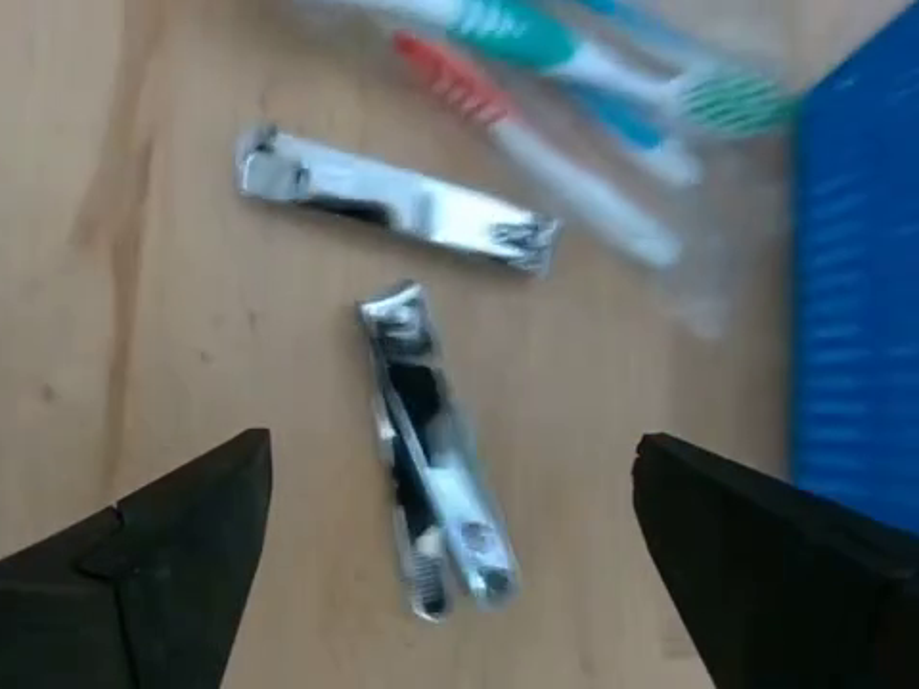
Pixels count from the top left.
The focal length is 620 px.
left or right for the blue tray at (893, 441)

right

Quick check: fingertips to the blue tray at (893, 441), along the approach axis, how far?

about 3.4 cm

